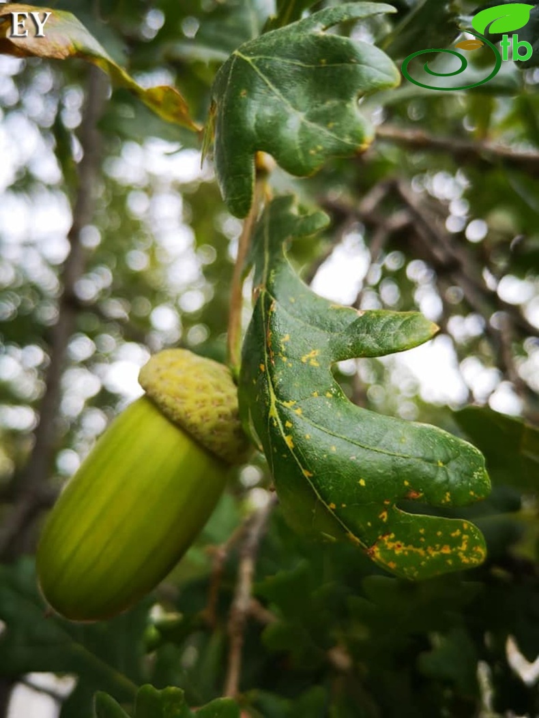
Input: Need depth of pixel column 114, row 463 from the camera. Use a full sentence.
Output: In this image, the depth of pixel column 114, row 463 is roughly 110 mm.
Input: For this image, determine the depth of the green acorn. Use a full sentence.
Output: The green acorn has a depth from the camera of 108 mm.
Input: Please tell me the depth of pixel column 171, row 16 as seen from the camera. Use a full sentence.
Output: Pixel column 171, row 16 appears at a camera distance of 154 mm.
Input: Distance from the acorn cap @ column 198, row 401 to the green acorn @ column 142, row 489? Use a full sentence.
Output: The actual distance between the green acorn @ column 142, row 489 and the acorn cap @ column 198, row 401 is close to 12 mm.
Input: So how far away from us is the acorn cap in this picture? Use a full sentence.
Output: The distance between the lens and the acorn cap is 113 mm.
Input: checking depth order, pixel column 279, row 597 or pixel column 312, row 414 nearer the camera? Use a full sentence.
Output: Pixel column 279, row 597 and pixel column 312, row 414 differ in depth, and the closer of them is pixel column 312, row 414.
